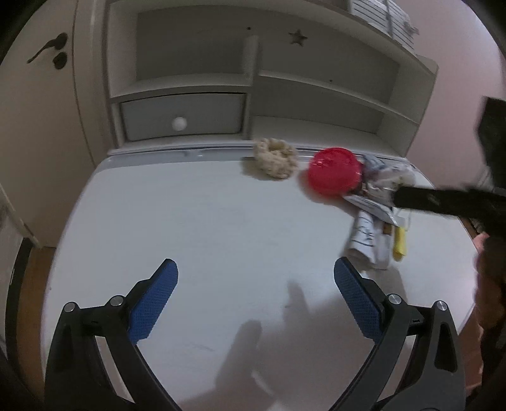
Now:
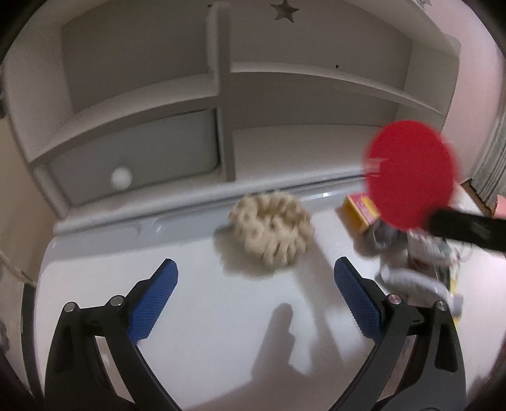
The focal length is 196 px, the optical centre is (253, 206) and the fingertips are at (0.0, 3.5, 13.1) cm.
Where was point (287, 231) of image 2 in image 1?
[284, 158]
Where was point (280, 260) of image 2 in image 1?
[278, 172]
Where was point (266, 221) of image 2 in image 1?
[270, 153]
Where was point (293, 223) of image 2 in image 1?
[286, 157]
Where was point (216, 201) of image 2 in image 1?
[240, 147]
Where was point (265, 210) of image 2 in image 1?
[270, 148]
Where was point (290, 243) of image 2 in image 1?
[285, 164]
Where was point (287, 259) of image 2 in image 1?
[280, 173]
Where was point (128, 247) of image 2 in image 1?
[178, 161]
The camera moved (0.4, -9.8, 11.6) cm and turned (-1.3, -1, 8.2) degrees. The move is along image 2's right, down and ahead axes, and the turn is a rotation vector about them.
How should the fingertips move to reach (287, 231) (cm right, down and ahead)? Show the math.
Same point in image 1: (284, 158)
Lens distortion: small
Without the rotation = (284, 158) rotated by (1.3, 1, -8.2) degrees = (280, 149)
Disparity in y = 149 − 231 = -82 px
Pixels from centre = 149 − 206 = -57 px
Depth = (focal length × move down − pixels from centre × move ahead) ÷ disparity = (196 × (-9.8) − (-57) × 11.6) ÷ (-82) = (-1920.8 − (-661.2)) ÷ (-82) = -1259.6 ÷ (-82) = 15.4 cm
Right of the camera = (x − centre x) × depth ÷ focal length = (287 − 253) × 15.4 ÷ 196 = 2.7 cm
Down from the camera = (y − centre y) × depth ÷ focal length = (231 − 206) × 15.4 ÷ 196 = 2.0 cm
Offset = (right, down, depth) − fingertips = (2.7, 2.0, 15.4) − (0.0, 3.5, 13.1) = (2.7, -1.5, 2.3) cm
Between the fingers? no
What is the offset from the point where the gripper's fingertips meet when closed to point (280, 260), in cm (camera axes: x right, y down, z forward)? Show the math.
Same point in image 1: (278, 172)
Lens distortion: small
Without the rotation = (278, 172) rotated by (1.3, 1, -8.2) degrees = (276, 164)
Disparity in y = 164 − 260 = -96 px
Pixels from centre = 164 − 206 = -42 px
Depth = (focal length × move down − pixels from centre × move ahead) ÷ disparity = (196 × (-9.8) − (-42) × 11.6) ÷ (-96) = (-1920.8 − (-487.2)) ÷ (-96) = -1433.6 ÷ (-96) = 14.9 cm
Right of the camera = (x − centre x) × depth ÷ focal length = (280 − 253) × 14.9 ÷ 196 = 2.1 cm
Down from the camera = (y − centre y) × depth ÷ focal length = (260 − 206) × 14.9 ÷ 196 = 4.1 cm
Offset = (right, down, depth) − fingertips = (2.1, 4.1, 14.9) − (0.0, 3.5, 13.1) = (2.1, 0.6, 1.8) cm
Between the fingers? no
